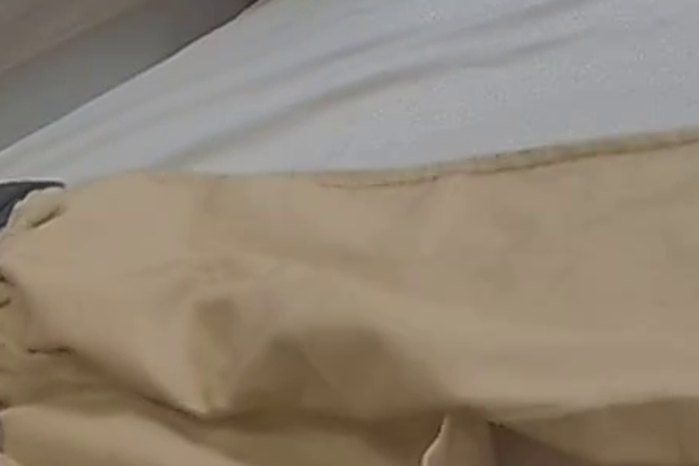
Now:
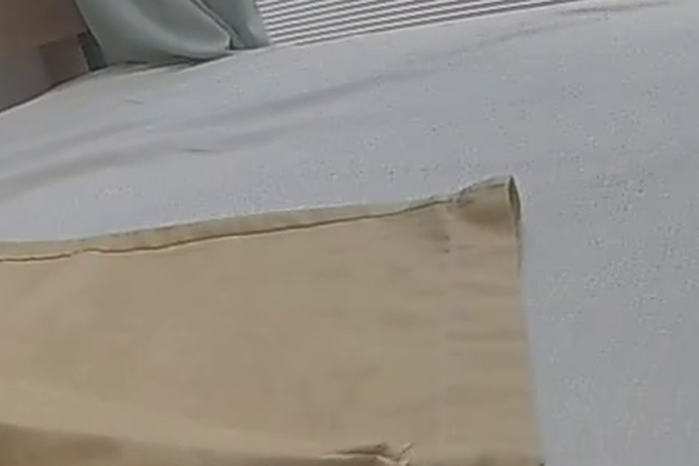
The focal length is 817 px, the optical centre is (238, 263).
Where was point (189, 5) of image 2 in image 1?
out of view
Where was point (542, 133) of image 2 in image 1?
out of view
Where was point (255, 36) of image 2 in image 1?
out of view
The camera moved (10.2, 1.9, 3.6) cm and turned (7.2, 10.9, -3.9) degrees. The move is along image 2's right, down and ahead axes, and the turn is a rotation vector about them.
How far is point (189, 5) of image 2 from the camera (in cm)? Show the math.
Same point in image 1: out of view, so can't triangulate
Depth by eye ≈ 122.2 cm
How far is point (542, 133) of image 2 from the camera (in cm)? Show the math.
Same point in image 1: out of view, so can't triangulate
Depth by eye ≈ 41.8 cm
